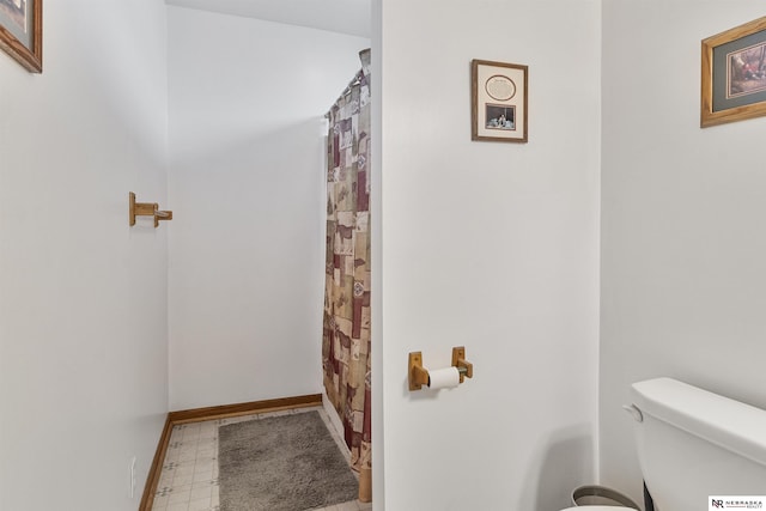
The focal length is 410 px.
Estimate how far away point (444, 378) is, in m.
1.234
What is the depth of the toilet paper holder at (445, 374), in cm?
125.6
